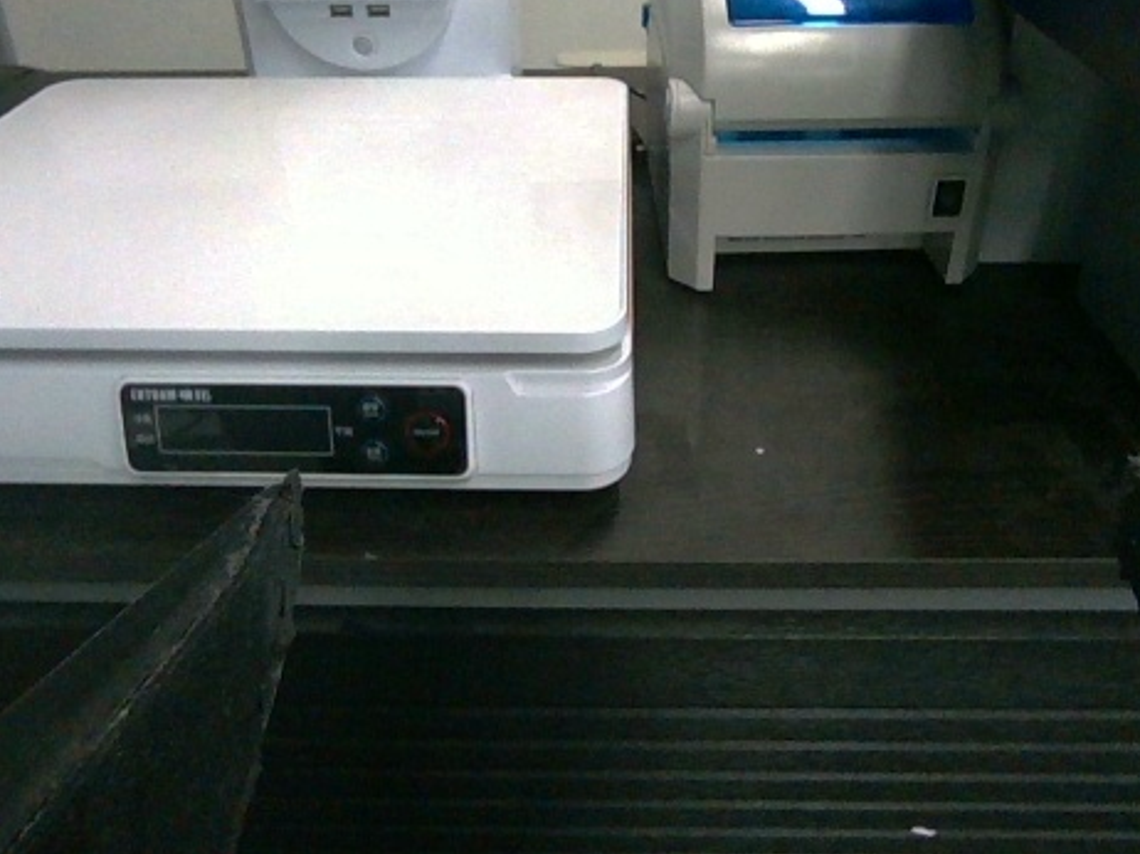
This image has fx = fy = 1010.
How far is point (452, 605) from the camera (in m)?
0.390
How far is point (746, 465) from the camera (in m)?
0.435
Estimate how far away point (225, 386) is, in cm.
36.7
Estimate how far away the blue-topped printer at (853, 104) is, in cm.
50.3
